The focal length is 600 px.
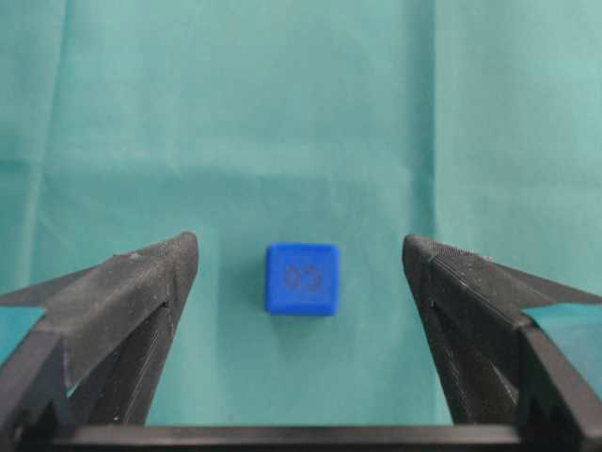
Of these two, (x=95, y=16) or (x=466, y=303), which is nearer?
(x=466, y=303)

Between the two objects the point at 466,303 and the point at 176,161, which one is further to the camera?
the point at 176,161

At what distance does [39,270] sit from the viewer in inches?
13.73

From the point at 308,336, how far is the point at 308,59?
171 mm

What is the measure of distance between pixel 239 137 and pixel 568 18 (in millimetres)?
228

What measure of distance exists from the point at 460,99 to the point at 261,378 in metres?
0.209

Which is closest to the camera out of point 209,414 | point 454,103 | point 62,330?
point 62,330

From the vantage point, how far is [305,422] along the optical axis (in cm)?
33.9

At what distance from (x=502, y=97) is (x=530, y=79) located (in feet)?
0.072

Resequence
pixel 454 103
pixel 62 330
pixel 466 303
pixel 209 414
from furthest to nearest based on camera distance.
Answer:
pixel 454 103, pixel 209 414, pixel 466 303, pixel 62 330

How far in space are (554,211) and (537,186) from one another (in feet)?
0.059

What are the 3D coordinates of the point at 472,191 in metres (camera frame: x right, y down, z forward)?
(0.111, -0.019, 0.365)

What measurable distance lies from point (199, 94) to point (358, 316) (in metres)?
0.166

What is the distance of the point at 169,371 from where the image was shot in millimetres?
341

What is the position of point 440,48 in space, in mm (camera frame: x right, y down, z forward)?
(95, -111, 380)

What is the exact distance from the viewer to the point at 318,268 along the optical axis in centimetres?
31.3

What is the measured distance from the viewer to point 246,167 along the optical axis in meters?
0.364

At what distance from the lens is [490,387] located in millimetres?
128

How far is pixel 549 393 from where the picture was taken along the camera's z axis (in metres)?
0.090

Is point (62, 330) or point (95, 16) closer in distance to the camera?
point (62, 330)

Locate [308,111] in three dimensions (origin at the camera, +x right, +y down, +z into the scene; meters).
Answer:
(0.011, -0.069, 0.371)

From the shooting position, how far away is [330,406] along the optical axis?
1.116 ft

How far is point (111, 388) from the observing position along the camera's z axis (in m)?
0.127
